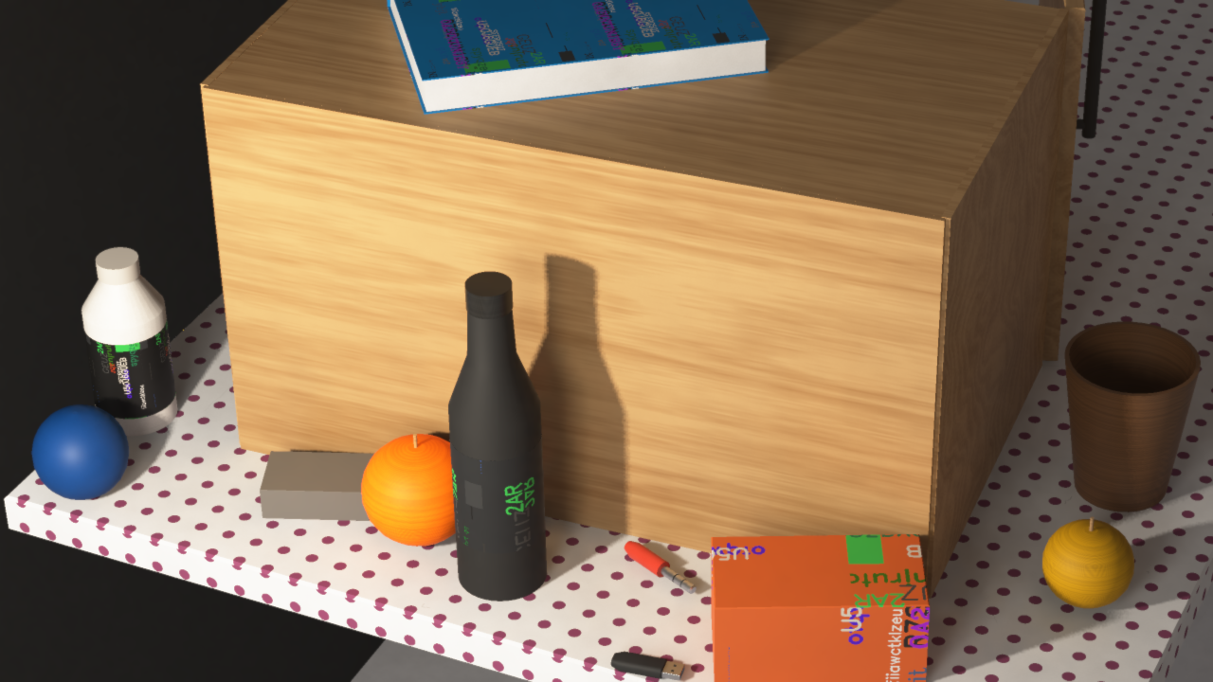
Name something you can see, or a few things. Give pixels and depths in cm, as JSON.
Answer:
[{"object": "cup", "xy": [1127, 411], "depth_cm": 195.9}]

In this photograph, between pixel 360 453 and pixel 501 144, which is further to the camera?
pixel 360 453

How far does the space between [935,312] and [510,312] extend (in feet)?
0.877

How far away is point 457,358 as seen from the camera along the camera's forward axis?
198.2 cm

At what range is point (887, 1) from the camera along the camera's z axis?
2026 mm

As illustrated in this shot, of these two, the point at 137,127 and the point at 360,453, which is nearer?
the point at 360,453

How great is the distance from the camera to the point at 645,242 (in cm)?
187.2

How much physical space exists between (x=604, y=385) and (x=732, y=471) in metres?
0.102

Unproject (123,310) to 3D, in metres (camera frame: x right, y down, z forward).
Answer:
(-0.340, -0.022, 2.067)

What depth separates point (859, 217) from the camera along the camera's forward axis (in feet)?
5.912

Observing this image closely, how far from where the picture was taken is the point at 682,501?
1.975m

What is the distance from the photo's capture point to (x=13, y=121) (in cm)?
233.0

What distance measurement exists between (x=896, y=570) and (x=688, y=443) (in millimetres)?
171

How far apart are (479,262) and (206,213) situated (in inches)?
30.01

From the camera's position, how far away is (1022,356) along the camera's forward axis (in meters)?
2.089

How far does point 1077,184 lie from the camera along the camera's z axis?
7.841 feet

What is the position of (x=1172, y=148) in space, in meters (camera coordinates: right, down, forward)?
(0.470, -0.160, 2.436)
